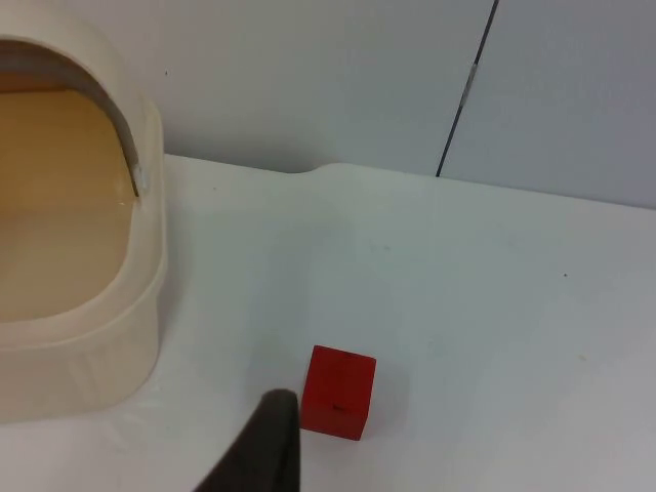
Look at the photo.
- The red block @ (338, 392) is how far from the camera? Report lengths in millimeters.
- Looks like 463 mm.
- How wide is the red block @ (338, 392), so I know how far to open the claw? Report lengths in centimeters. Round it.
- Around 5 cm, I'd say.
